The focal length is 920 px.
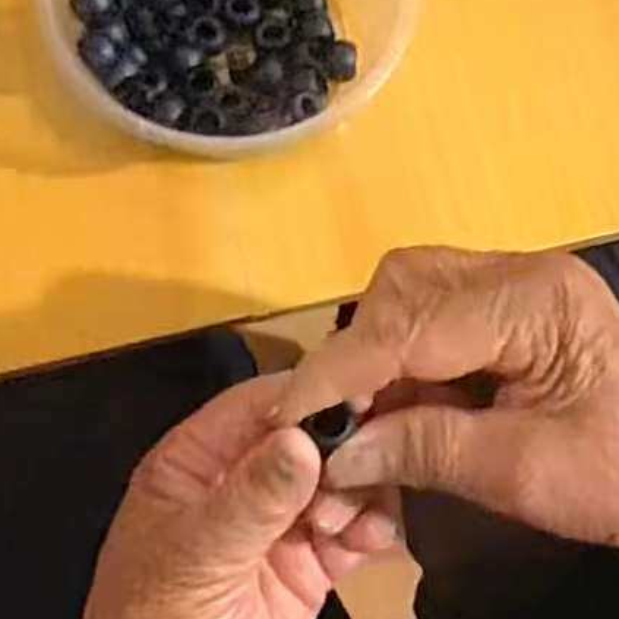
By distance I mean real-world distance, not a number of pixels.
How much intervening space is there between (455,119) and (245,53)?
96 mm

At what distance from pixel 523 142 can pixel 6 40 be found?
23.0cm

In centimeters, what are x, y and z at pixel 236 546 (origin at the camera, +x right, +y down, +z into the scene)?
(-2.1, 6.8, 26.7)

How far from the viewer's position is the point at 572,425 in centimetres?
24.4

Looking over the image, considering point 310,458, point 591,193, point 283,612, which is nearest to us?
point 310,458

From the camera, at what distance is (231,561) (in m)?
0.268

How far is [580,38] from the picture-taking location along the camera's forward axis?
15.92 inches

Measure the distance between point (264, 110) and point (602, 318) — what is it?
18.2 centimetres

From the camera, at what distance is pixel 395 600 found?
0.440m

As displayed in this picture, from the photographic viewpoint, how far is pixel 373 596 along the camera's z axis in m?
0.437

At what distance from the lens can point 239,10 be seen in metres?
0.394

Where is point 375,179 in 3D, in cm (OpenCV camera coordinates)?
(2.8, -5.6, 39.2)

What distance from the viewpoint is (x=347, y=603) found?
1.421 ft

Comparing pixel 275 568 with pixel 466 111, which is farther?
pixel 466 111

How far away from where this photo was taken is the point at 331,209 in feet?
1.278

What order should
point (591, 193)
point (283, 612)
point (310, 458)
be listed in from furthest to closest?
point (591, 193)
point (283, 612)
point (310, 458)

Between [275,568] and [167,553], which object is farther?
[275,568]

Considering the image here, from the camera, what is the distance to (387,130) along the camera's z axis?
395mm

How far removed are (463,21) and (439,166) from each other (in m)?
0.070

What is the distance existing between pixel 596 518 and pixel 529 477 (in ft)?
0.079

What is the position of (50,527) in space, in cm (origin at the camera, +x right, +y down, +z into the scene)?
(-11.0, 9.3, 40.0)

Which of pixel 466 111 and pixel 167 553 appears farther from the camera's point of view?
pixel 466 111

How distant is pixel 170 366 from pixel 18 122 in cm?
12.6
